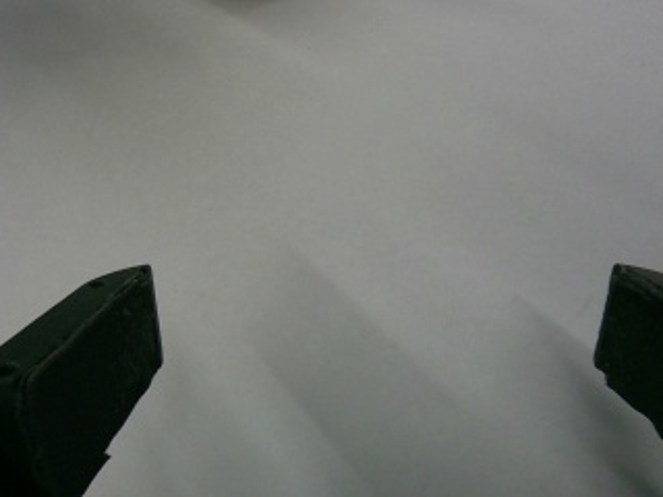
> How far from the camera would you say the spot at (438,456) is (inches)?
approx. 4.1 in
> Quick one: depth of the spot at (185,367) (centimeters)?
approx. 12.7 cm
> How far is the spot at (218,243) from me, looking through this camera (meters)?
approx. 0.146 m
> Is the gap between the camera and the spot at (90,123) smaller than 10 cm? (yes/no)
no
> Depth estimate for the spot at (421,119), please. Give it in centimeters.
approx. 15.6 cm
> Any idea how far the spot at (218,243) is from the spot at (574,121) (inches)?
approx. 4.8 in
